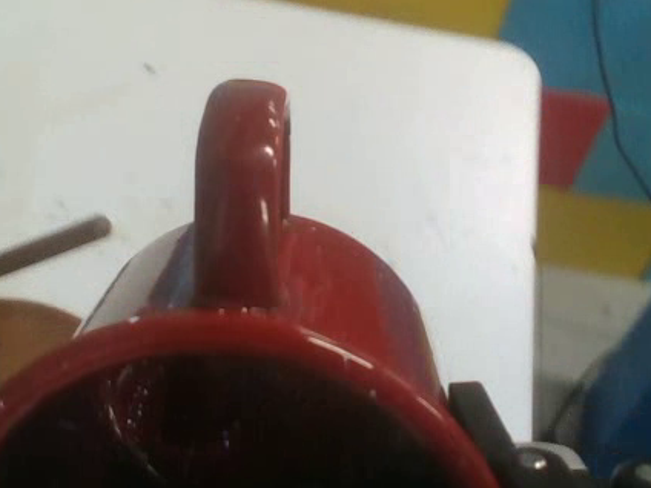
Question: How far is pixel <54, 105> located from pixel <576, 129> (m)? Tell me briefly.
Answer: Approximately 0.674 meters.

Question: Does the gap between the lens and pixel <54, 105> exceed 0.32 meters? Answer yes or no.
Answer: yes

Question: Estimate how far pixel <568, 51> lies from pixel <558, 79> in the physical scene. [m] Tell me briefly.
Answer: Around 0.038 meters.

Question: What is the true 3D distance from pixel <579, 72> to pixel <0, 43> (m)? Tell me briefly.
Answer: Roughly 0.631 meters in a straight line.

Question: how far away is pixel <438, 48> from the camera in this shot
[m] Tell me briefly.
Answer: The camera is 0.681 meters from pixel <438, 48>.

